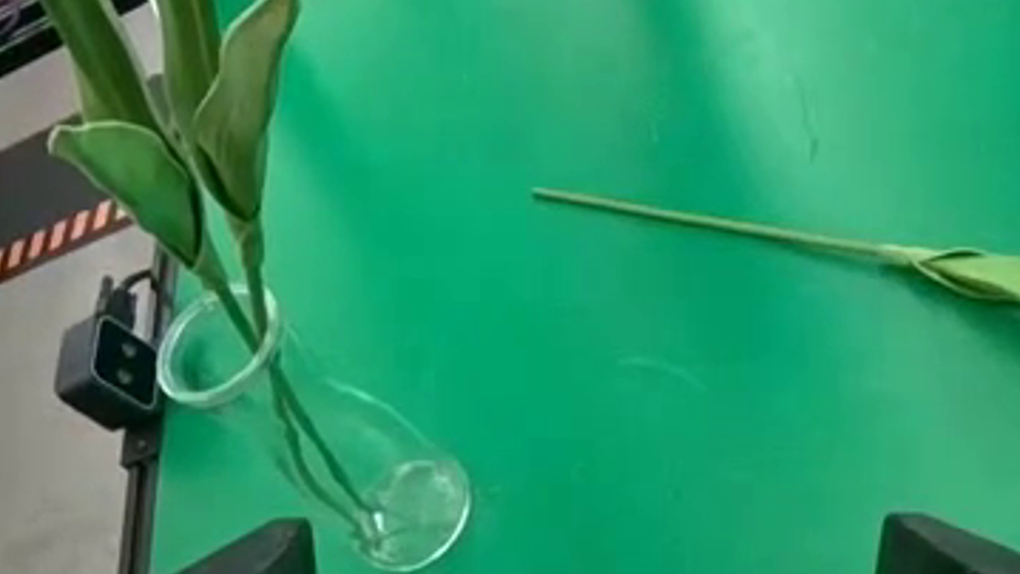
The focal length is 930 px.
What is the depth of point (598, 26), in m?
0.549
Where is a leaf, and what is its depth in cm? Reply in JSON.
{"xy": [117, 152], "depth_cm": 16.3}
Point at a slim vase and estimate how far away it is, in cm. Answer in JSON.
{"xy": [384, 487], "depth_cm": 42.6}
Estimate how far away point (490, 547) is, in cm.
40.5
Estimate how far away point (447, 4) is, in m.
0.619
